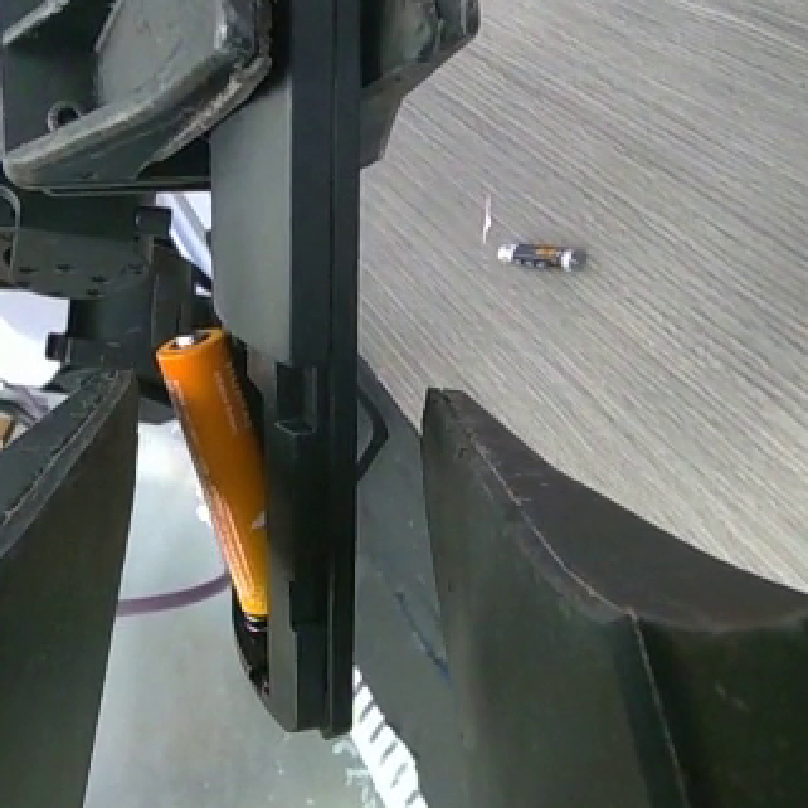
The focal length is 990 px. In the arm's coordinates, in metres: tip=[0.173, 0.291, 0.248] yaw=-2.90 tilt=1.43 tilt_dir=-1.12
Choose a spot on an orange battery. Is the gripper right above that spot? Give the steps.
Orange battery: at (217, 469)
Going straight down, the gripper lands at: (277, 397)
Offset right in the image ≈ 0.000 m
Offset up in the image ≈ -0.012 m
Image right, in the arm's axes = (cos(yaw), sin(yaw)) = (cos(-2.90), sin(-2.90)) = (-0.971, -0.239)
Image up, in the arm's axes = (-sin(yaw), cos(yaw)) = (0.239, -0.971)
Move = offset right × image right + offset up × image up = 0.000 × (-0.971, -0.239) + (-0.012) × (0.239, -0.971) = (-0.003, 0.012) m
New position = tip + move = (0.173, 0.291) + (-0.003, 0.012) = (0.170, 0.303) m
Distance to move = √((-0.003)² + 0.012²) = 0.012 m
Lined up (within 0.02 m)? 0.012 < 0.02, so yes
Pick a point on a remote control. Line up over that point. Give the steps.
Remote control: at (318, 179)
Going straight down, the gripper lands at: (277, 397)
Offset right in the image ≈ 0.041 m
Offset up in the image ≈ 0.011 m
Image right, in the arm's axes = (cos(yaw), sin(yaw)) = (cos(-2.90), sin(-2.90)) = (-0.971, -0.239)
Image up, in the arm's axes = (-sin(yaw), cos(yaw)) = (0.239, -0.971)
Move = offset right × image right + offset up × image up = 0.041 × (-0.971, -0.239) + 0.011 × (0.239, -0.971) = (-0.037, -0.020) m
New position = tip + move = (0.173, 0.291) + (-0.037, -0.020) = (0.136, 0.271) m
Distance to move = √((-0.037)² + (-0.020)²) = 0.042 m
Already lined up (within 0.02 m)? 0.042 ≥ 0.02, so no
